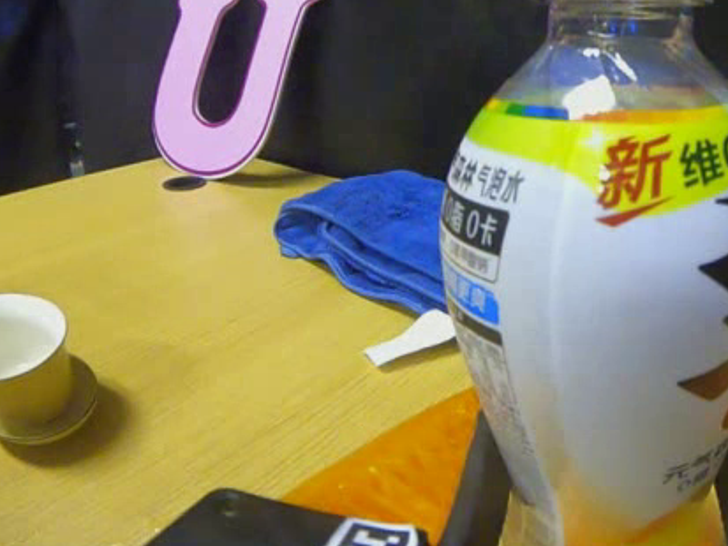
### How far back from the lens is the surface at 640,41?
Somewhere near 0.074 meters.

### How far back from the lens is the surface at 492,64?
Somewhere near 0.519 meters.

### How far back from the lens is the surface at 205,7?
Somewhere near 0.719 meters.

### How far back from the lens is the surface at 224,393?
Somewhere near 0.343 meters.

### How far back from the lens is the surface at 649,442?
Somewhere near 0.082 meters.

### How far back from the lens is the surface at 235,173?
Somewhere near 0.818 meters.

